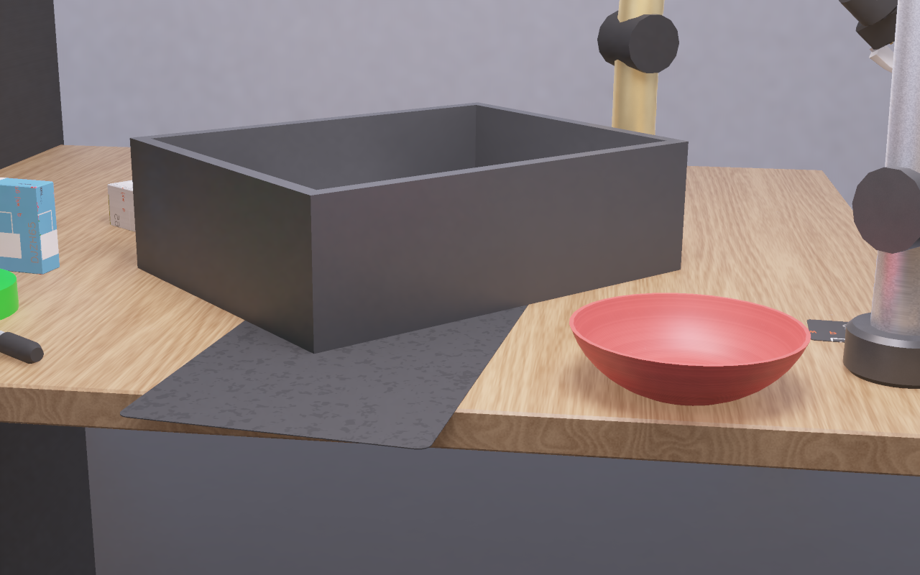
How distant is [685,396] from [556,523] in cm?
140.3

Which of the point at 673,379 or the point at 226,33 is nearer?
the point at 673,379

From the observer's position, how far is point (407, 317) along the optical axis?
1.013 m

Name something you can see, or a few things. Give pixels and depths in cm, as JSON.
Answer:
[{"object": "bowl", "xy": [688, 342], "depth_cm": 95.9}]

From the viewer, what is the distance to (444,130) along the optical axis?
135.9cm

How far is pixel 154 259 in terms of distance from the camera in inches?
45.61

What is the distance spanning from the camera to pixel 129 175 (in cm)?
160.3

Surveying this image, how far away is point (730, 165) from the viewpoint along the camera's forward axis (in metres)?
4.197

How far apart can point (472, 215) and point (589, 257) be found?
0.142 meters

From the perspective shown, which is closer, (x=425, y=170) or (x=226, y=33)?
(x=425, y=170)

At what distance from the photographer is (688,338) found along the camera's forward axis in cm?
96.1

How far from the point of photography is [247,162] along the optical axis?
4.006 ft

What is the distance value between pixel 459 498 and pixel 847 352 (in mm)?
1429

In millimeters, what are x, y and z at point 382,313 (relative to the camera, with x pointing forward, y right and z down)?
(996, -60, 20)

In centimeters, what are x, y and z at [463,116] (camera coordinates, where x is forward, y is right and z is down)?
(137.1, 0.4, -18.0)

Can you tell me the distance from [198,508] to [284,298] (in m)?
1.355

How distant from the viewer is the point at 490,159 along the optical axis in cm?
137.4

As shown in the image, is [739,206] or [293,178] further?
[739,206]
